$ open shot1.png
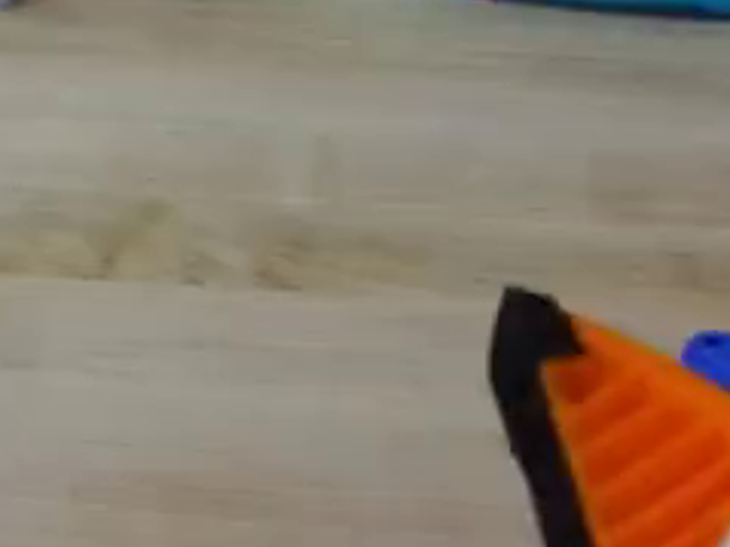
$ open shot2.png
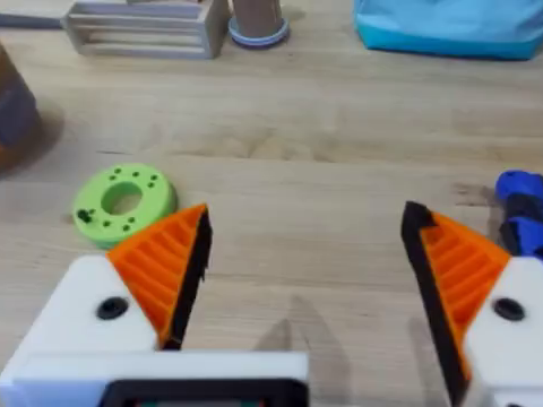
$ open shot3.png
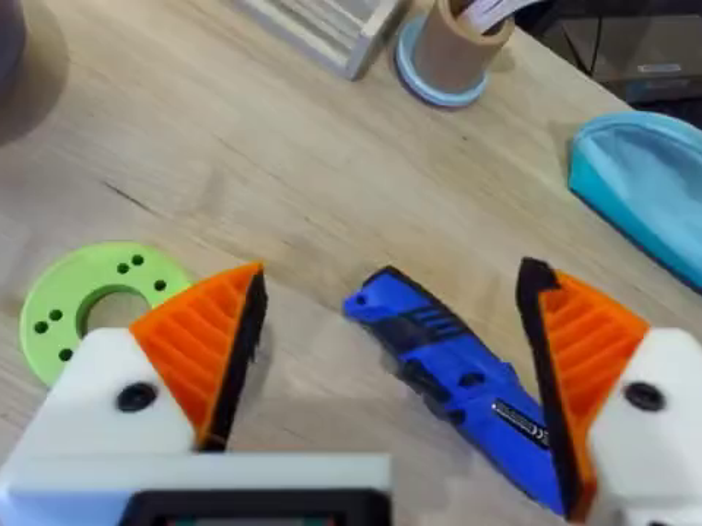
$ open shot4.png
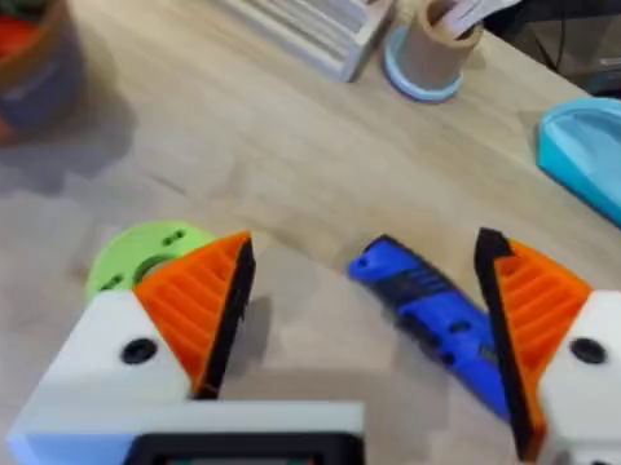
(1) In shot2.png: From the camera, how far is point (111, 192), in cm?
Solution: 40.3 cm
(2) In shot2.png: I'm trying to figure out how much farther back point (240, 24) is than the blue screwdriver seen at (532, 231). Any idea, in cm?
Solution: 20.3 cm
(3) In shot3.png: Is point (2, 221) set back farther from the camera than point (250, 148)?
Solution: No
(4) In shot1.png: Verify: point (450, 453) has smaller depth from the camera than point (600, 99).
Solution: Yes
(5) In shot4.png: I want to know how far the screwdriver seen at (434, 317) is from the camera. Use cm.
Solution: 33.1 cm
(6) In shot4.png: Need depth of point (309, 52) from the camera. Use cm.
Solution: 41.1 cm
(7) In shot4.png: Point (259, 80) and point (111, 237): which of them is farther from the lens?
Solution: Point (259, 80)
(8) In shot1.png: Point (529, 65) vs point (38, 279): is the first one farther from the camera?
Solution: Yes
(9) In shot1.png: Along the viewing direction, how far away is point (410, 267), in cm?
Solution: 49.5 cm
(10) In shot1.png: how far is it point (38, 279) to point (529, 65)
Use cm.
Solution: 26.1 cm
